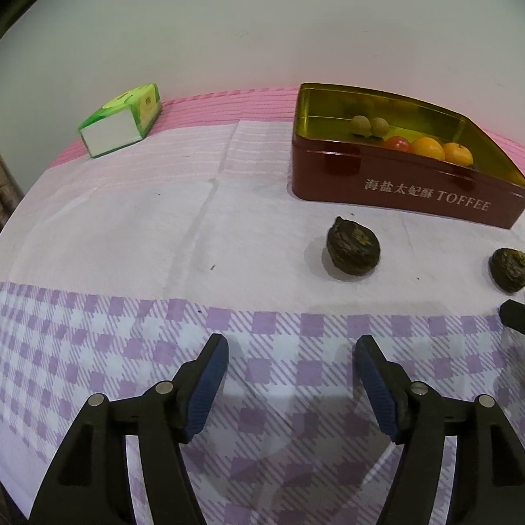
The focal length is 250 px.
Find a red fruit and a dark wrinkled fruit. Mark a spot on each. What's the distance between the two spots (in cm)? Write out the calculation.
Red fruit: at (395, 143), depth ≈ 19.3 cm
Dark wrinkled fruit: at (353, 245), depth ≈ 12.9 cm
Offset in the image plane ≈ 12.4 cm
Depth offset = 19.3 - 12.9 = 6.4 cm
Straight-line distance = sqrt(offset in the image plane^2 + depth offset^2) = sqrt(12.4^2 + 6.4^2) = 14.0 cm
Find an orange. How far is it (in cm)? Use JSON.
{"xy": [427, 146], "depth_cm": 19.1}
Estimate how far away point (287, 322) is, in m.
0.127
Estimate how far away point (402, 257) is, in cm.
15.3
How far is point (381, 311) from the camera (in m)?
0.132
